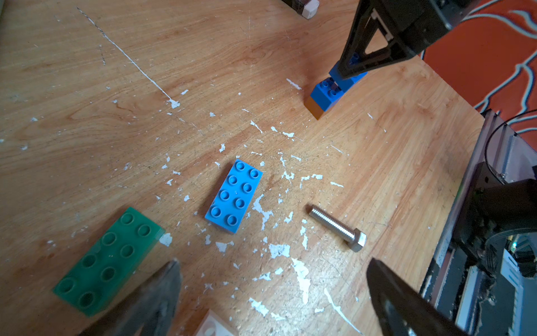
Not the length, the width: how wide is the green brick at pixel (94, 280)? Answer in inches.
1.3in
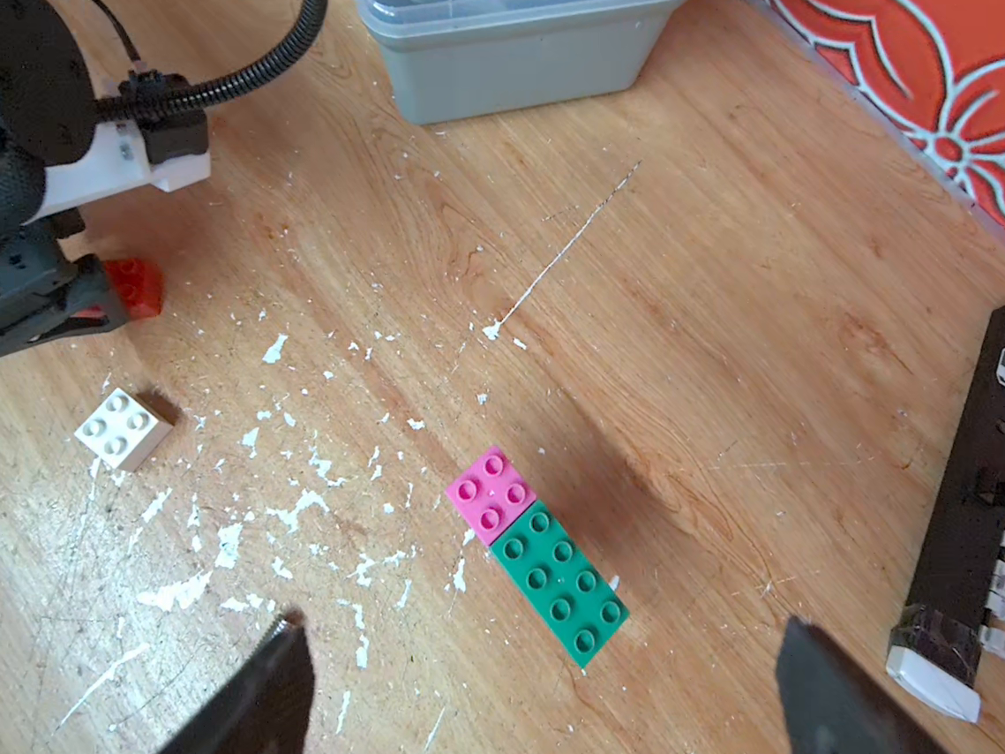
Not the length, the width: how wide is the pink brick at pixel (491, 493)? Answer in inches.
1.2in
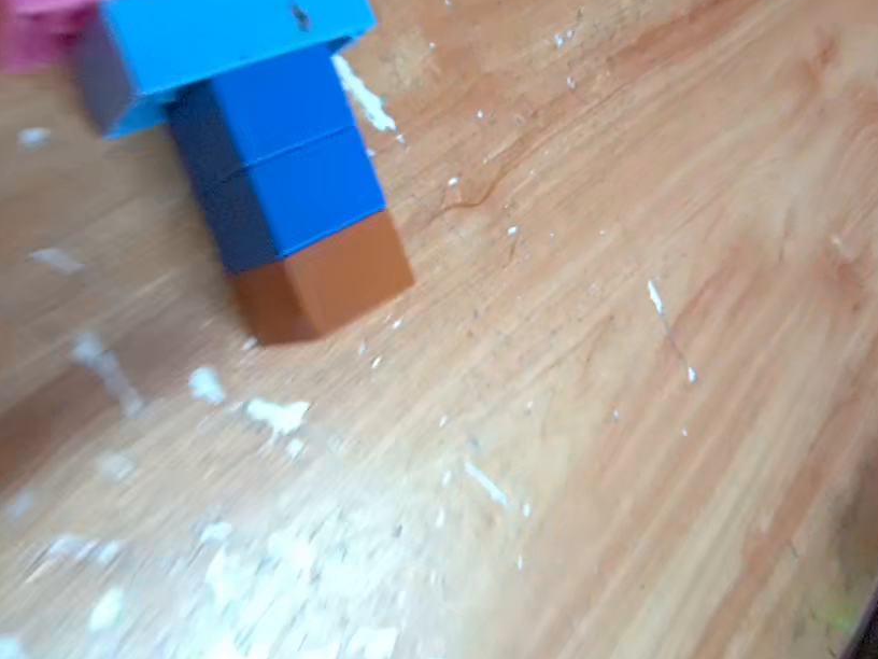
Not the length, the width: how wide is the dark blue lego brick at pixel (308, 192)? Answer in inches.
0.8in
